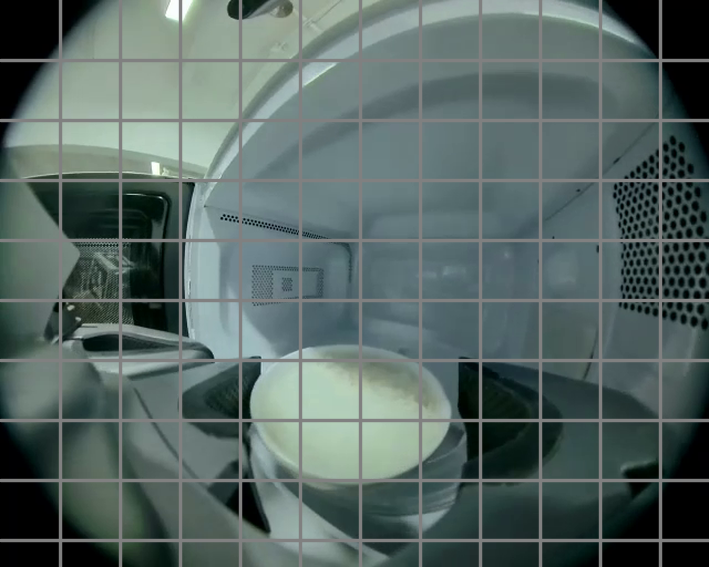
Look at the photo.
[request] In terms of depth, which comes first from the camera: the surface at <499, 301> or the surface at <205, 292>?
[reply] the surface at <205, 292>
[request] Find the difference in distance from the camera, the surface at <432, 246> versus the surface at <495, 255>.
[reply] 55 millimeters
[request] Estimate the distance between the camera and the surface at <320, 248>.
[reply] 272 millimeters
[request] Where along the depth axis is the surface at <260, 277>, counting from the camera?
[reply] 207 millimeters
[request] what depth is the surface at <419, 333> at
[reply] 270 millimeters
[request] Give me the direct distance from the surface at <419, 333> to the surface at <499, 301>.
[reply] 136 millimeters
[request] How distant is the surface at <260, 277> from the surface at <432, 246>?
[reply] 255 millimeters
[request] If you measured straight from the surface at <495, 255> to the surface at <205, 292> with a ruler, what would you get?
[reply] 351 millimeters
